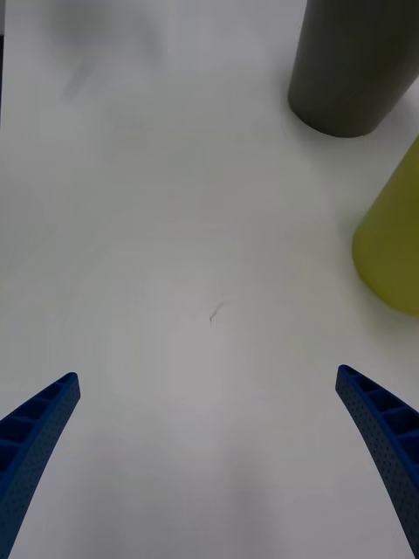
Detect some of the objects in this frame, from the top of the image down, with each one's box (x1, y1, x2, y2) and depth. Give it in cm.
- dark gray cup: [288, 0, 419, 137]; 40.4 cm
- yellow-green cup: [353, 136, 419, 316]; 35.9 cm

